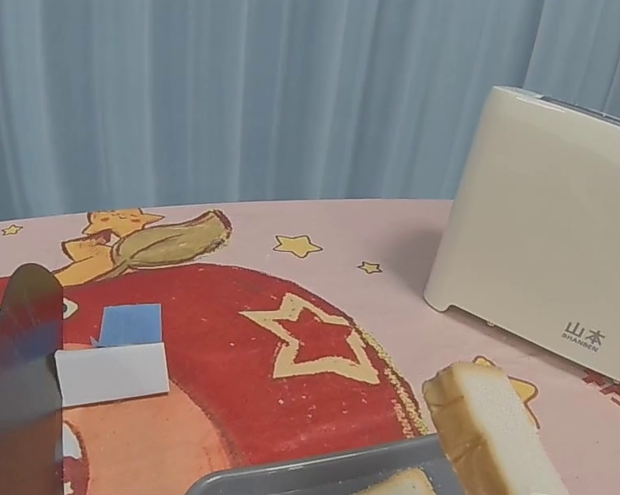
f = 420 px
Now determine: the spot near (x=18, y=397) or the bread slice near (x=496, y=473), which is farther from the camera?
The spot near (x=18, y=397).
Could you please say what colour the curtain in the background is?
Blue-grey
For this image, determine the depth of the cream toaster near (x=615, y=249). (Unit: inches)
8.4 inches.
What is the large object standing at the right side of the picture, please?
A cream toaster
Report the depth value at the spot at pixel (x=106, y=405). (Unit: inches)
7.4 inches.
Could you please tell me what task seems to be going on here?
Making toast
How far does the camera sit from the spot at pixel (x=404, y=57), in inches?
37.5 inches.
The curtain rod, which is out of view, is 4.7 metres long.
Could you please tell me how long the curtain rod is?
The curtain rod is 4.7 metres long.
